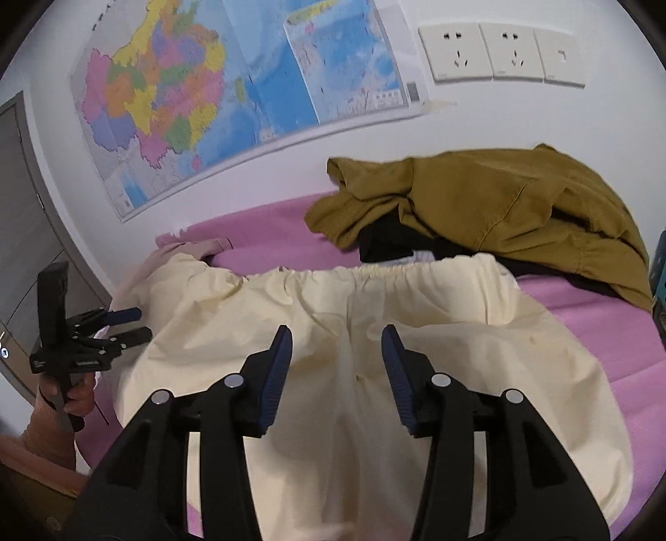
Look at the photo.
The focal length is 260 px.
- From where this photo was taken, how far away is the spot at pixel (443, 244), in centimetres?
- 24.3 cm
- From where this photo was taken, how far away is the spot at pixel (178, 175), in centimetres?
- 48.4 cm
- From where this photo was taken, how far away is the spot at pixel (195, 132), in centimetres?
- 40.2 cm
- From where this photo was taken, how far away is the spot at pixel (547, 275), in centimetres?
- 18.9 cm
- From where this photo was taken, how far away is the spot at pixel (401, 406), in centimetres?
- 7.7 cm
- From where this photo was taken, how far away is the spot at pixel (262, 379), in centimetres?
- 7.9 cm
